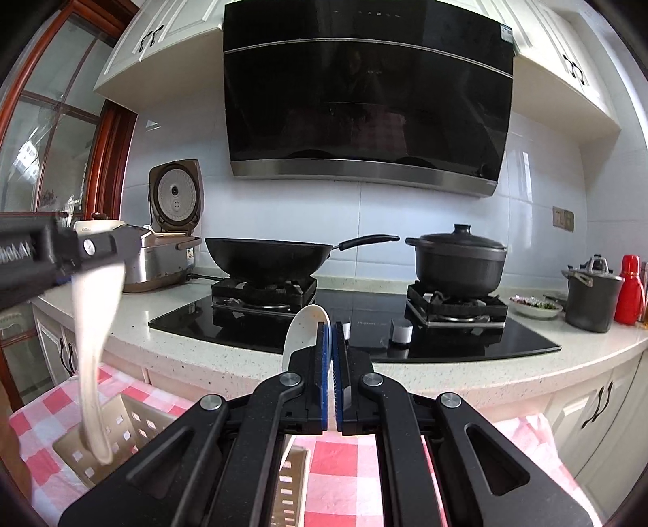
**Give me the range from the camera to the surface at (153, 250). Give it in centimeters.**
about 59.0 centimeters

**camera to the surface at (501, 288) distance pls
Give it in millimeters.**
about 810 millimeters

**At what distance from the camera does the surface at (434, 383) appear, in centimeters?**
about 27.8 centimeters

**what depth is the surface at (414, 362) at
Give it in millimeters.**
about 342 millimeters

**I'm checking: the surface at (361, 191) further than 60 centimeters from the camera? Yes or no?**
yes

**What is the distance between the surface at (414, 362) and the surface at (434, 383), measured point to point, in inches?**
about 2.5 inches

